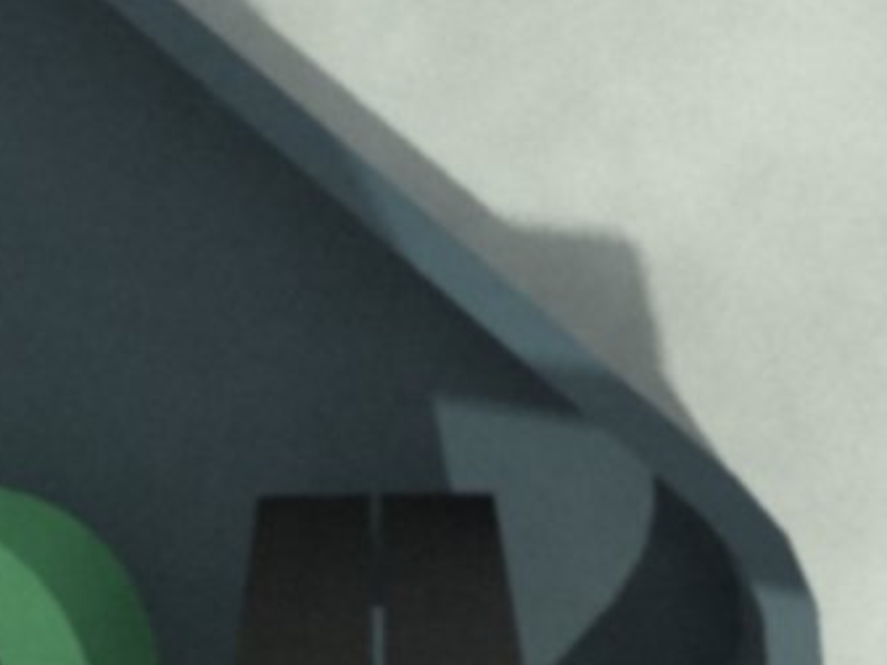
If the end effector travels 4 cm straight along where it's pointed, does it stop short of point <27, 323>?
No
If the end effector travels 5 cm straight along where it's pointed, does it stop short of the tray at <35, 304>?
No
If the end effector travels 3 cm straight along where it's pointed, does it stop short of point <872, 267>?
No
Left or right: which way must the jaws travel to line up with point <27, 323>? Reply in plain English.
The lateral correction needed for point <27, 323> is to the left.
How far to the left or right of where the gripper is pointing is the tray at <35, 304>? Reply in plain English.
To line the gripper up with the tray at <35, 304>, it needs to move 5 cm left.
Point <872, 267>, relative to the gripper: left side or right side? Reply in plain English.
The side of the gripper that point <872, 267> is on is the right.
